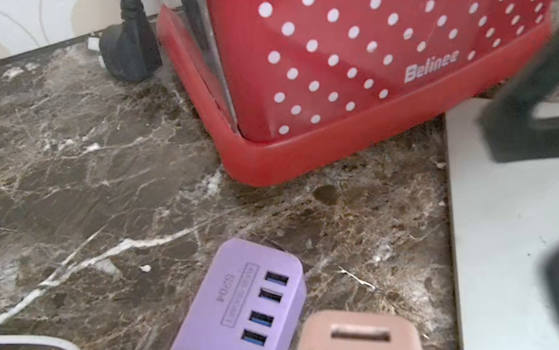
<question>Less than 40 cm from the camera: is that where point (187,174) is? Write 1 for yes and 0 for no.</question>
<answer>1</answer>
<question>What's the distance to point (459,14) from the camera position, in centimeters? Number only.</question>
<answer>24.5</answer>
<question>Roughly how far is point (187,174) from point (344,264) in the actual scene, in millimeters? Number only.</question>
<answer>126</answer>
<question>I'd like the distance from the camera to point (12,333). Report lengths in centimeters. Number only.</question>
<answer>25.1</answer>
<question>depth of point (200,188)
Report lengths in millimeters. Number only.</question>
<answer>295</answer>
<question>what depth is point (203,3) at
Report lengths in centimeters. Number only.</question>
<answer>20.6</answer>
